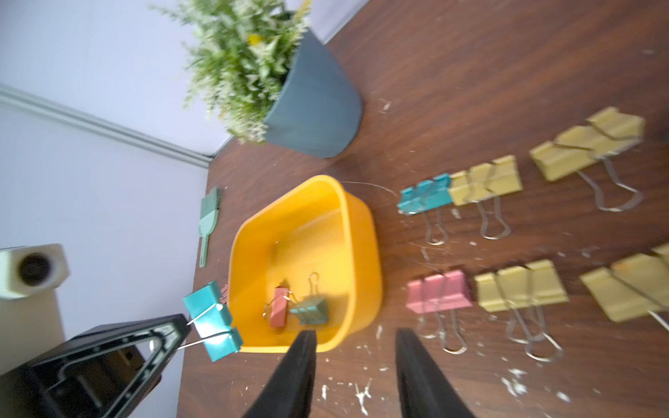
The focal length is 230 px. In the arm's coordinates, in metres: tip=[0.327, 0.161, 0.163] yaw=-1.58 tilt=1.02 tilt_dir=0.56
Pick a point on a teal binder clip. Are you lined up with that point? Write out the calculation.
Teal binder clip: pixel (207, 309)
Where the gripper would land if lowered vertically: (461, 323)
Offset right in the image ≈ -0.132 m
Offset up in the image ≈ 0.008 m
Image right, in the arm's axes = (cos(yaw), sin(yaw)) = (cos(-1.58), sin(-1.58)) = (-0.009, -1.000)
Image up, in the arm's axes = (-sin(yaw), cos(yaw)) = (1.000, -0.009)
Move = offset right × image right + offset up × image up = -0.132 × (-0.009, -1.000) + 0.008 × (1.000, -0.009) = (0.009, 0.132) m
Goal = tip + move = (0.327, 0.161) + (0.009, 0.132) = (0.336, 0.293) m
Distance to move = √(0.009² + 0.132²) = 0.132 m
Lined up (within 0.02 m)? 0.132 ≥ 0.02, so no
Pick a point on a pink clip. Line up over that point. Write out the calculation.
Pink clip: pixel (440, 292)
Where the gripper would land if lowered vertically: (461, 323)
Offset right in the image ≈ -0.009 m
Offset up in the image ≈ 0.023 m
Image right, in the arm's axes = (cos(yaw), sin(yaw)) = (cos(-1.58), sin(-1.58)) = (-0.009, -1.000)
Image up, in the arm's axes = (-sin(yaw), cos(yaw)) = (1.000, -0.009)
Move = offset right × image right + offset up × image up = -0.009 × (-0.009, -1.000) + 0.023 × (1.000, -0.009) = (0.023, 0.009) m
Goal = tip + move = (0.327, 0.161) + (0.023, 0.009) = (0.350, 0.170) m
Distance to move = √(0.023² + 0.009²) = 0.025 m
Lined up before the move (within 0.02 m)? 0.025 ≥ 0.02, so no
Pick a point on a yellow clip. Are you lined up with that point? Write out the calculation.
Yellow clip: pixel (530, 285)
Where the gripper would land if lowered vertically: (461, 323)
Offset right in the image ≈ 0.054 m
Offset up in the image ≈ 0.026 m
Image right, in the arm's axes = (cos(yaw), sin(yaw)) = (cos(-1.58), sin(-1.58)) = (-0.009, -1.000)
Image up, in the arm's axes = (-sin(yaw), cos(yaw)) = (1.000, -0.009)
Move = offset right × image right + offset up × image up = 0.054 × (-0.009, -1.000) + 0.026 × (1.000, -0.009) = (0.026, -0.054) m
Goal = tip + move = (0.327, 0.161) + (0.026, -0.054) = (0.353, 0.107) m
Distance to move = √(0.026² + (-0.054)²) = 0.060 m
Lined up (within 0.02 m)? 0.060 ≥ 0.02, so no
